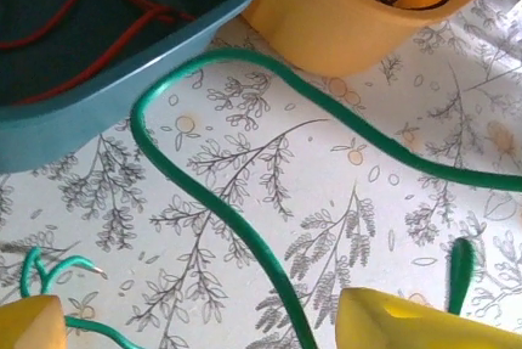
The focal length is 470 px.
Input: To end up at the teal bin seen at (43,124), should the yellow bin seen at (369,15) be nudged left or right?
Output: Left
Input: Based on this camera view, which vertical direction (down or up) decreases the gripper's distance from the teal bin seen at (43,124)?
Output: Up
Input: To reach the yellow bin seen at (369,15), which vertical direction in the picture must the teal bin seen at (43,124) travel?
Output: Up
